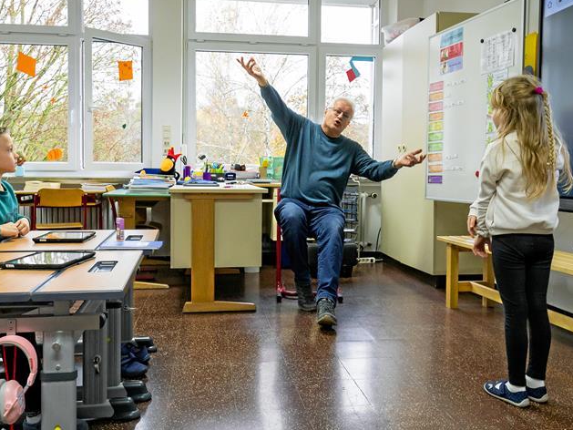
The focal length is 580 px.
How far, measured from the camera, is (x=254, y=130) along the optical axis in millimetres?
5735

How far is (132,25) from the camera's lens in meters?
5.48

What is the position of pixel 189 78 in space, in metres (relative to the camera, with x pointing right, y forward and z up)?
(-0.94, 5.55, 1.31)

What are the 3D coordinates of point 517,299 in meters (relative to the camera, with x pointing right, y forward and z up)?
(0.79, 2.14, -0.30)

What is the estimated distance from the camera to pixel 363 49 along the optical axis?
605 centimetres

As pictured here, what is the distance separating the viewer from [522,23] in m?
3.37

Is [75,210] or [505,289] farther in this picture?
[75,210]

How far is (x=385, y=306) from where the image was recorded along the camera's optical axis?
147 inches

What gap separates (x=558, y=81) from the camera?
9.45 feet

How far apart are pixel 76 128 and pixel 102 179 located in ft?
1.94

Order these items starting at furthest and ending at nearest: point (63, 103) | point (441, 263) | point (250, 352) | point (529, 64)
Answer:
point (63, 103), point (441, 263), point (529, 64), point (250, 352)

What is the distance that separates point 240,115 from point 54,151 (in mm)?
1833

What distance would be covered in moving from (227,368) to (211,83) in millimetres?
3797

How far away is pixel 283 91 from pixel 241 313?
3.04 meters

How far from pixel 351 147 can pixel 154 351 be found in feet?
6.39

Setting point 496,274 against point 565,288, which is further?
point 565,288

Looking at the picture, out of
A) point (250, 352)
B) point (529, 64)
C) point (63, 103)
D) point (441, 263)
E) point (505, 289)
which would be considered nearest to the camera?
point (505, 289)

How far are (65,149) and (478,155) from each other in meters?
3.61

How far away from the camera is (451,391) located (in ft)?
7.43

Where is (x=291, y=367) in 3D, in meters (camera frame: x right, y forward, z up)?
(0.01, 2.47, -0.65)

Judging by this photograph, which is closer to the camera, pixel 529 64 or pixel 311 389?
pixel 311 389

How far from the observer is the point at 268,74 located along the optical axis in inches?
229

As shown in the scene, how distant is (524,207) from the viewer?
6.82 ft
